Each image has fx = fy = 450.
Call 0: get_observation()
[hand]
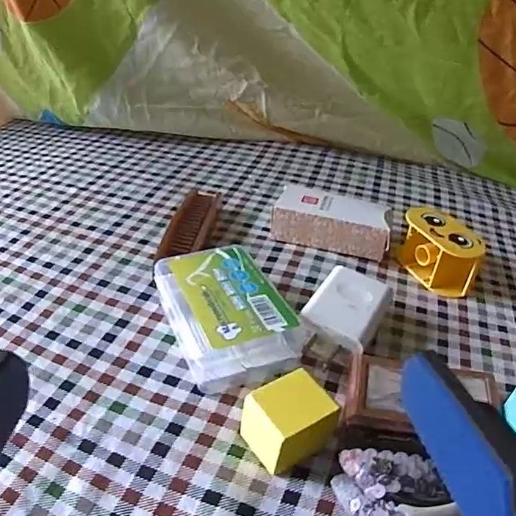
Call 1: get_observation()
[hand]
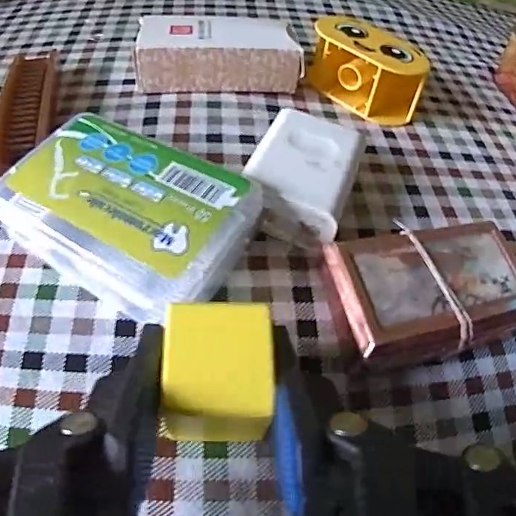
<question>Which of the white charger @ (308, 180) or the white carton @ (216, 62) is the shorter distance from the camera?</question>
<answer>the white charger</answer>
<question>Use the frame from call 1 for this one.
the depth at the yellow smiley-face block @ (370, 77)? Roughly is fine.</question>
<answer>20 centimetres</answer>
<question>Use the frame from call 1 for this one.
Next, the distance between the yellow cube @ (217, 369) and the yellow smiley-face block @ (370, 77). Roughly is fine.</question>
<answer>16 centimetres</answer>
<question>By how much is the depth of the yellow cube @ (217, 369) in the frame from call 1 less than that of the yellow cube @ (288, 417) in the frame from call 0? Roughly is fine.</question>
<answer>5 centimetres</answer>
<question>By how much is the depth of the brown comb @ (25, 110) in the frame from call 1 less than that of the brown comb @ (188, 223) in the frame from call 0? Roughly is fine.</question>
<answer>12 centimetres</answer>
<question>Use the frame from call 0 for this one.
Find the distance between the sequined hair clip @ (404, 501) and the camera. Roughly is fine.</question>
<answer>12 centimetres</answer>
